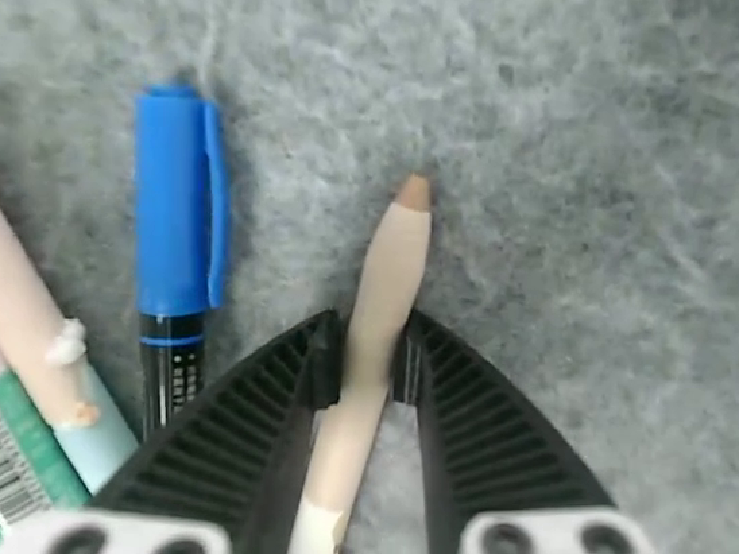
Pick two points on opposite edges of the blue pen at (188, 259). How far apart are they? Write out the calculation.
True size: about 1.7 cm
Endpoints: (136, 260), (226, 259)
Size in pixels = sqrt((226 - 136)^2 + (260 - 259)^2) = 90 px
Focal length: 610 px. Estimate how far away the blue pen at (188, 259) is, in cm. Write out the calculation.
Distance from the camera = focal length * true size / size in pixels = 610 * 1.7 / 90 = 11.5 cm
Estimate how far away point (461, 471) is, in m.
0.089
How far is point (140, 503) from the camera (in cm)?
8.1
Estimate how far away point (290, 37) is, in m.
0.115
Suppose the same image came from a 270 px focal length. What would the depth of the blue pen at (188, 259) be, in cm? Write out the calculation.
Distance from the camera = focal length * true size / size in pixels = 270 * 1.7 / 90 = 5.1 cm
